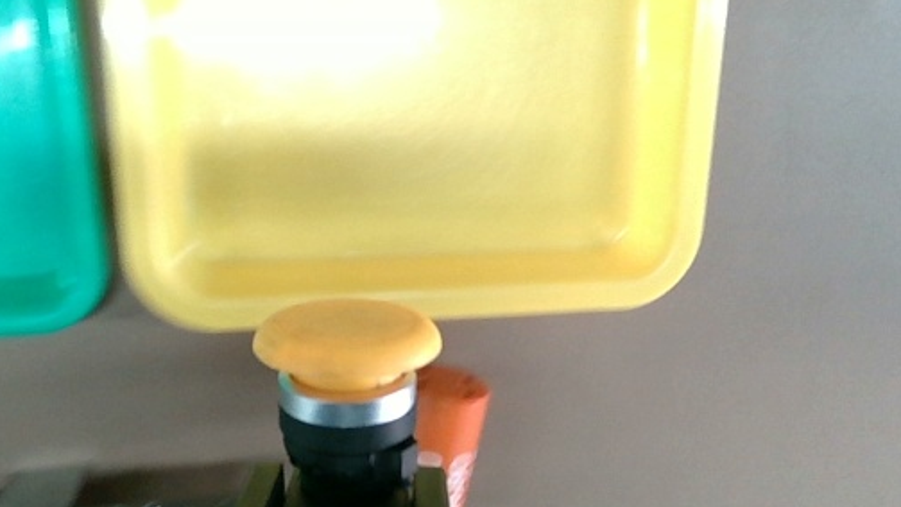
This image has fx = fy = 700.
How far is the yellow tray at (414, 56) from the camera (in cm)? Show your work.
Physical size ≈ 26.6 cm
Opposite edges: (108, 77), (717, 77)
Size in the image = 717 - 108 = 609 px
Distance from the camera = focal length * physical size / size in the image = 700 * 26.6 / 609 = 30.6 cm
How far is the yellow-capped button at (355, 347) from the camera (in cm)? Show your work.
Physical size ≈ 3.9 cm
Opposite edges: (253, 347), (439, 347)
Size in the image = 439 - 253 = 186 px
Distance from the camera = focal length * physical size / size in the image = 700 * 3.9 / 186 = 14.7 cm
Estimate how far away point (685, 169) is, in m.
0.33
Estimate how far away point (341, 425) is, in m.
0.14
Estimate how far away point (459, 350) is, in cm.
35.7
